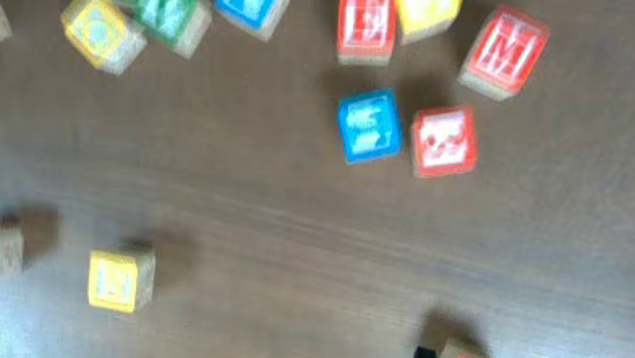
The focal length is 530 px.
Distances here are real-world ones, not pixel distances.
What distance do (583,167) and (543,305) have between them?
3.43 inches

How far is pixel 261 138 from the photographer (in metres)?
0.338

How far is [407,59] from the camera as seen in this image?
1.081ft

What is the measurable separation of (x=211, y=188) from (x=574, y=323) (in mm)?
243

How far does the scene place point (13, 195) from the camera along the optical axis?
35.2cm

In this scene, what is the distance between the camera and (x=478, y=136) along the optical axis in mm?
328

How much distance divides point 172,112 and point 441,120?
0.169 meters

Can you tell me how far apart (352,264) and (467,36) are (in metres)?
0.155

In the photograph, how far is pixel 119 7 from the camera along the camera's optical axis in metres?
0.317

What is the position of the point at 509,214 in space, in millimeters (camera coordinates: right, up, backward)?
(117, -22, -328)

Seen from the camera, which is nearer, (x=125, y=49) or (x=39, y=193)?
(x=125, y=49)

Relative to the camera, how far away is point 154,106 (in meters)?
0.342

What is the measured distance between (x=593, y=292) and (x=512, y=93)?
5.24 inches

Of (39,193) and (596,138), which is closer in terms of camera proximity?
(596,138)

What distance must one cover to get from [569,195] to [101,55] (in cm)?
29.4

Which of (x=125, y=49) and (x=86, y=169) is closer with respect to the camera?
(x=125, y=49)

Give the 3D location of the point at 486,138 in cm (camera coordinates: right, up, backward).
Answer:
(10.2, 2.4, -32.8)

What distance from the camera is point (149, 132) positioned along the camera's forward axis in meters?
0.343

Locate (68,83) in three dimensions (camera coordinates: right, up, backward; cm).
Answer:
(-16.6, 6.4, -34.6)

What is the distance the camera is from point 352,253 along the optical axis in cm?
33.6

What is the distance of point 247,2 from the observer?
305mm
